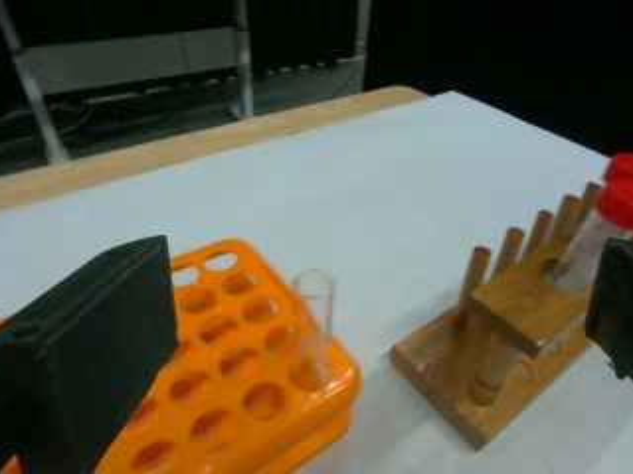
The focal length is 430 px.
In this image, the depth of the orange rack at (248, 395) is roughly 18.2 cm.
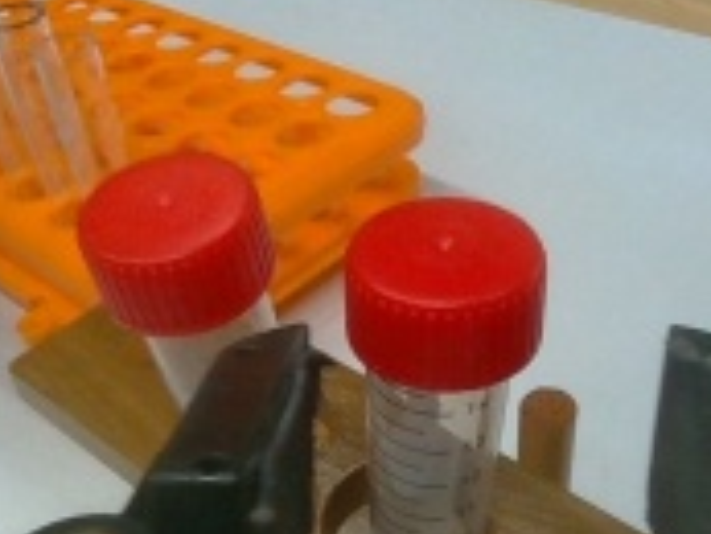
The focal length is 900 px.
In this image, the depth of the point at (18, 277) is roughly 28.4 cm.
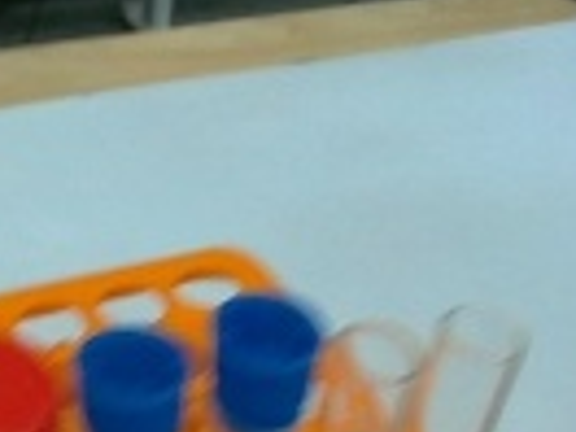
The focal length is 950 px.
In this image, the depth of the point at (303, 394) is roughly 13.6 cm.
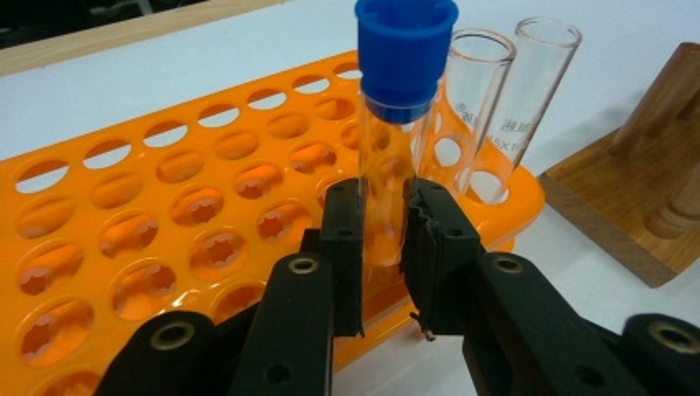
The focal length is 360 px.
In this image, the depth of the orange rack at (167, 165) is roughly 13.7 cm.
